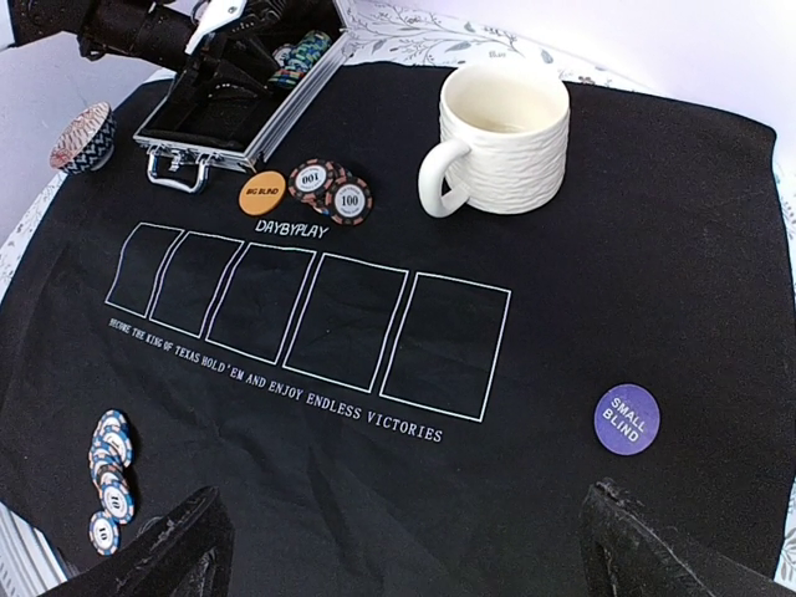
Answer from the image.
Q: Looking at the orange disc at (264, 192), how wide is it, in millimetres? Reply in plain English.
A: It measures about 50 mm.
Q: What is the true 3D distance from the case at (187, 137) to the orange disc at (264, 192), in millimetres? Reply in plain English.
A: Roughly 122 mm in a straight line.
